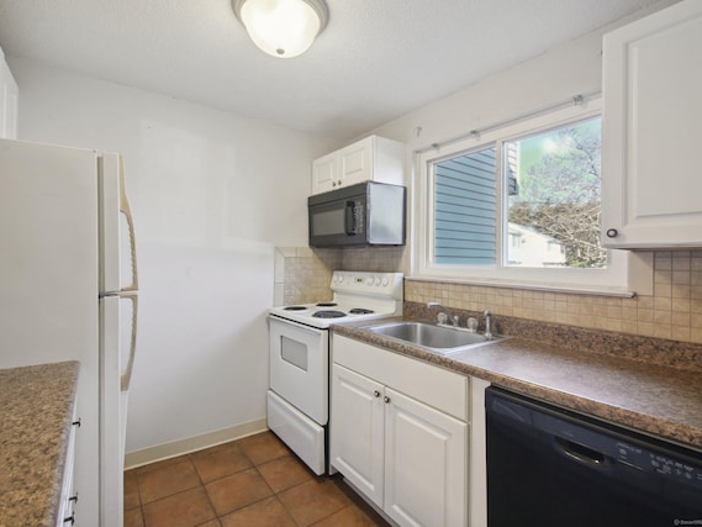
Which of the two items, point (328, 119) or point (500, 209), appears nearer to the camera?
point (500, 209)

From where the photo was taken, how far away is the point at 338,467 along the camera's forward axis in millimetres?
1936

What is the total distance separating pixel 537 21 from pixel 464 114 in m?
0.62

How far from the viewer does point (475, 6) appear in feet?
4.72

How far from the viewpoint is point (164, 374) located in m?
2.22

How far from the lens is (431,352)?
145cm

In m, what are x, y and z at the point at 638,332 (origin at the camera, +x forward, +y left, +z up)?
(1.43, -1.13, -0.27)

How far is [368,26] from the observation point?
61.3 inches

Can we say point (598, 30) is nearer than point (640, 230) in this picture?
No

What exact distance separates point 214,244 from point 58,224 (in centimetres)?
124

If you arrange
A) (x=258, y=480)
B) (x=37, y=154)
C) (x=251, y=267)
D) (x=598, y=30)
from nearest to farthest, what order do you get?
(x=37, y=154) → (x=598, y=30) → (x=258, y=480) → (x=251, y=267)

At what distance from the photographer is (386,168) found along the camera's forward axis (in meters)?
2.39

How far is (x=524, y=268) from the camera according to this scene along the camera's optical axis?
1.90 m

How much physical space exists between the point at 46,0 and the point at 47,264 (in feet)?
3.61

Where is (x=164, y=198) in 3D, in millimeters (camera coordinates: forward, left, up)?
(2206, 1168, 409)

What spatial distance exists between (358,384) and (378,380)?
0.16 m

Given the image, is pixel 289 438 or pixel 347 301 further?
pixel 347 301

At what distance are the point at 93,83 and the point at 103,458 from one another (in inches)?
77.4

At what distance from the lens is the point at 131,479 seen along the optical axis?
2.01 metres

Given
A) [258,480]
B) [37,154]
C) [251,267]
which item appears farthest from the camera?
[251,267]

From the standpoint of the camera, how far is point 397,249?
257cm

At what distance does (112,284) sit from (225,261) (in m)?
1.21

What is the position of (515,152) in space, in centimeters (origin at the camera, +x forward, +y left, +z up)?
(201, -92, 62)
